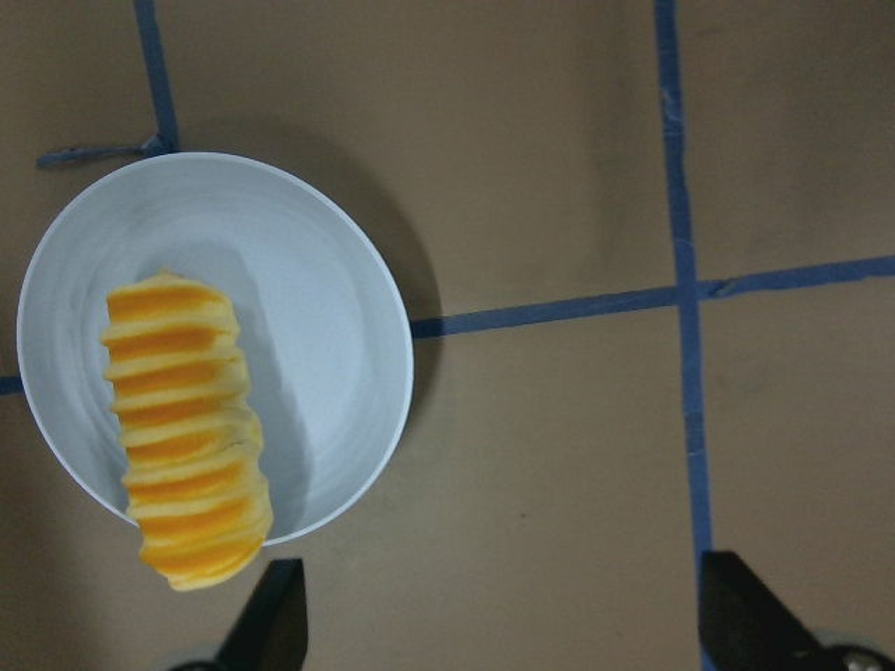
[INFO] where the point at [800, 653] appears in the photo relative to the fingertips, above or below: Below
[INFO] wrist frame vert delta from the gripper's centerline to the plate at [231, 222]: Up: 3.9 in
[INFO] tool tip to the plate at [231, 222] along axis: 7.0 in
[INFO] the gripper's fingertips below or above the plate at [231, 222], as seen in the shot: Below
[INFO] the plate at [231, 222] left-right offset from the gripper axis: Left: 4.9 in
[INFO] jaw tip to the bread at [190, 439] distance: 7.6 in
